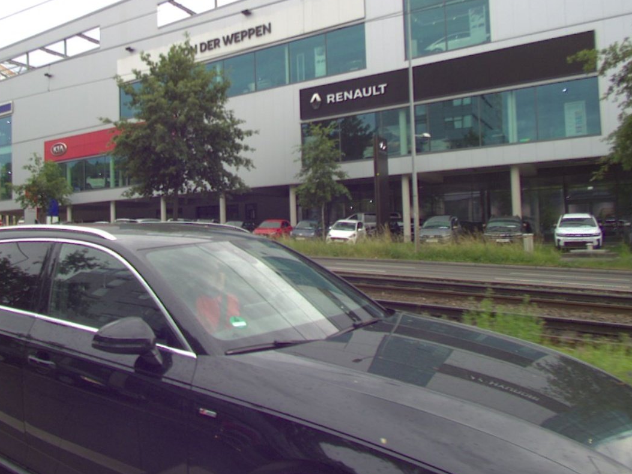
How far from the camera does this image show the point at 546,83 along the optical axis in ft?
110

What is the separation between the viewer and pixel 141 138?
30.7m

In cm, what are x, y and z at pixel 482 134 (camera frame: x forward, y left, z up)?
(3476, -888, 551)

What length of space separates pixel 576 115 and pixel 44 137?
44.2m

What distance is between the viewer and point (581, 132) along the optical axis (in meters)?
32.8

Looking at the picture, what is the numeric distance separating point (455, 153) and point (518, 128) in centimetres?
339

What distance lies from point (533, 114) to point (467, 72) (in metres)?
4.15

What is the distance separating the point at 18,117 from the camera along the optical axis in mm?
55730

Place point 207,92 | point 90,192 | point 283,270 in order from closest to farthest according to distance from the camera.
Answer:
1. point 283,270
2. point 207,92
3. point 90,192

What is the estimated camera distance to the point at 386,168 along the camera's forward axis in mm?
37312

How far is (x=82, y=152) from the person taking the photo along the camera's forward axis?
1992 inches

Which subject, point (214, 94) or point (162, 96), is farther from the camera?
point (214, 94)

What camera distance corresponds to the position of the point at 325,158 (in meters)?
28.4

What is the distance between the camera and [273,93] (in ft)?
135

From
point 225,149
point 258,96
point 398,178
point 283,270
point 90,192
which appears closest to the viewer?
point 283,270

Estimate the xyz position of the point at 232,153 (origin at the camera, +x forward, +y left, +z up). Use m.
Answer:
(32.18, 4.54, 4.43)

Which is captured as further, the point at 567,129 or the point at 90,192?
the point at 90,192

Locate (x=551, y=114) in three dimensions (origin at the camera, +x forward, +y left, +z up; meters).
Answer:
(33.37, -11.85, 6.16)

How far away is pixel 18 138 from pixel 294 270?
60545mm

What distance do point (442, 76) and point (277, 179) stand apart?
1230 cm

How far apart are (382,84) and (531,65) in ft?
26.6

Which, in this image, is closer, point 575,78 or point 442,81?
point 575,78

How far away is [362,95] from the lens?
37.9 m
